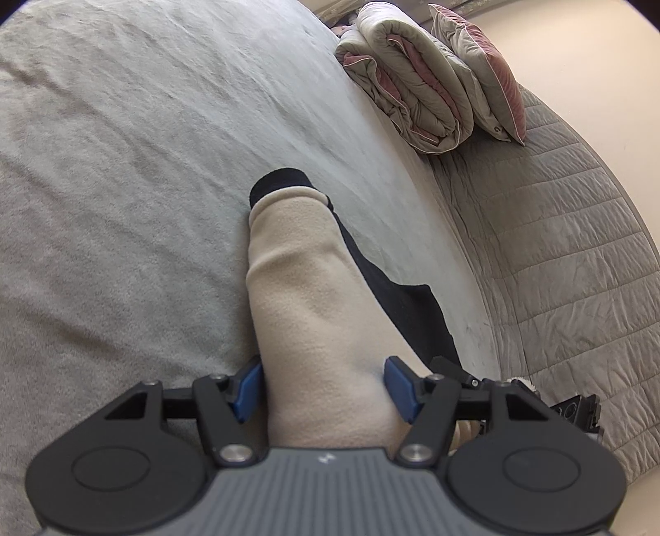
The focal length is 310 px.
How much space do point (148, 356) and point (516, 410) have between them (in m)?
0.137

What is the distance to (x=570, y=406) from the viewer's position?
210 mm

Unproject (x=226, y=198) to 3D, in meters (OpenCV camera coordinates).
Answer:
(-0.062, -0.058, 0.181)

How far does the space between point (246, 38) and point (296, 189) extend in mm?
314

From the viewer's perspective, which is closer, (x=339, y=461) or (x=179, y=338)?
(x=339, y=461)

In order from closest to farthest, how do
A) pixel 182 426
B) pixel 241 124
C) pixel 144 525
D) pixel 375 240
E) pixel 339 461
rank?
pixel 144 525, pixel 339 461, pixel 182 426, pixel 241 124, pixel 375 240

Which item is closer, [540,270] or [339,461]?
[339,461]

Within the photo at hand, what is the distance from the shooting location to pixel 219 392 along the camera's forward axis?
3.56 inches

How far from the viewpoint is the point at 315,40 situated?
0.606 metres

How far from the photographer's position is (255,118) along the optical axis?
243 millimetres

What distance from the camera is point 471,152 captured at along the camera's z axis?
94.6 centimetres

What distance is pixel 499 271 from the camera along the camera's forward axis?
0.755m

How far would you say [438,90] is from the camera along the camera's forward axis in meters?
0.743

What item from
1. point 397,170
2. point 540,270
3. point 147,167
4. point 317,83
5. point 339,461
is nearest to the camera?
point 339,461

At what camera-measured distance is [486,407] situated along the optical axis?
0.087 metres

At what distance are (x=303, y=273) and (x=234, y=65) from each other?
0.257m

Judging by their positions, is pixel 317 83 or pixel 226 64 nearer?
pixel 226 64

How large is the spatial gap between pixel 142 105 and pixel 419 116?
90.1 centimetres

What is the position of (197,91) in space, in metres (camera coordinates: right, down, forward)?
(-0.102, -0.159, 0.193)

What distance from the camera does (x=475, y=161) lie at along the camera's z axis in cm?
92.4

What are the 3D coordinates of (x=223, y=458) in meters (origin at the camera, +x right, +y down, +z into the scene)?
(-0.023, 0.038, 0.061)

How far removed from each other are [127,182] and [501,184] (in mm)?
1031

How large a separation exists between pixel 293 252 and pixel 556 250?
858mm
